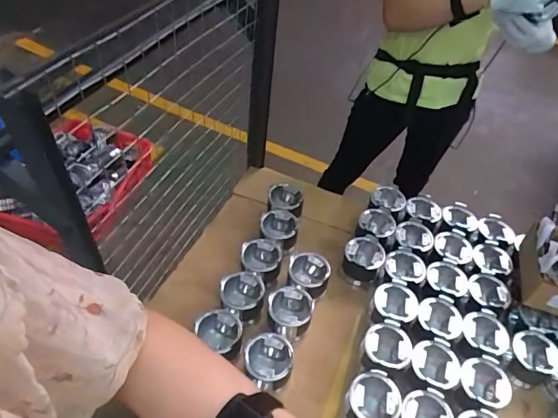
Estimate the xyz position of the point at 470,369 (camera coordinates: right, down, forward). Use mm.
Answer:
(392, 330, 872)

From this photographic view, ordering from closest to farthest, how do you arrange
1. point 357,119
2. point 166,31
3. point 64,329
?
point 64,329
point 166,31
point 357,119

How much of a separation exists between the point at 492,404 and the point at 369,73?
936 millimetres

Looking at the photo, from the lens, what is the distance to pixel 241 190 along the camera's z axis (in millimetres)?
1319

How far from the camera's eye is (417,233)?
1.140 metres

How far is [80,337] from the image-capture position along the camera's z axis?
282mm

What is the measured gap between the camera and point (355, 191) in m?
2.054

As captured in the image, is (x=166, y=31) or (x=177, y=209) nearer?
(x=166, y=31)

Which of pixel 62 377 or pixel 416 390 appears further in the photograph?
pixel 416 390

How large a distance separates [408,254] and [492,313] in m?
0.224

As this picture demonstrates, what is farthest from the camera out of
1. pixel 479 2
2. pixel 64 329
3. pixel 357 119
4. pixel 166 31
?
pixel 357 119

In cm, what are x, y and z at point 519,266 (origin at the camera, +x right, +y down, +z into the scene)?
(60.4, 14.6, 106.8)

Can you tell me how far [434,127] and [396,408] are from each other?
0.837 m

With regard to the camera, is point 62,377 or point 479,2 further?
point 479,2

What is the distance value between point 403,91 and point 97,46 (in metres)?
0.872

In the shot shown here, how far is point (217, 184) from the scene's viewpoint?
1175 mm

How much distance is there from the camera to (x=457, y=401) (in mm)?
830

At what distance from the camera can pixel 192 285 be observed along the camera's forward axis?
1037mm

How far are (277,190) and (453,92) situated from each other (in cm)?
57.1

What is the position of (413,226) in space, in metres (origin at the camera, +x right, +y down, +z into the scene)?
(0.359, 0.046, 1.137)

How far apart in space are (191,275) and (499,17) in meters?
0.927

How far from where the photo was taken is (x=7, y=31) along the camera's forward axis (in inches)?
93.59

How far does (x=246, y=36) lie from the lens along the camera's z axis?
103.5cm
